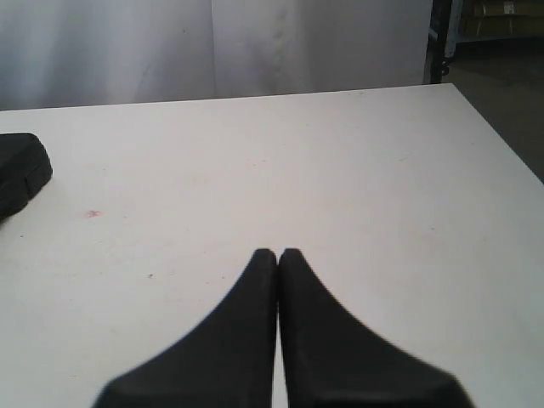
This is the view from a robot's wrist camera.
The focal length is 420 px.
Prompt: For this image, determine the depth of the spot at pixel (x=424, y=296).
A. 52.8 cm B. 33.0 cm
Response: B

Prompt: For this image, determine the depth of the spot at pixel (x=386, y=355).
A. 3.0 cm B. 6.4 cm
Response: B

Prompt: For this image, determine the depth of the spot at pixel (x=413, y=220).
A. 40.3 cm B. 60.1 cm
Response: A

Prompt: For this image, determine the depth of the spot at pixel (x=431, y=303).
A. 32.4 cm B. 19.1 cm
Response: A

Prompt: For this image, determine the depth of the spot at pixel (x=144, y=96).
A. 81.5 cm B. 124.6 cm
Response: A

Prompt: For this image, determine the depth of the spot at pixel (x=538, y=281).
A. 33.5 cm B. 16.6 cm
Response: A

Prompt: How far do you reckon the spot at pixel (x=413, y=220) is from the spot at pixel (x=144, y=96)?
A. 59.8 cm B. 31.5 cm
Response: A

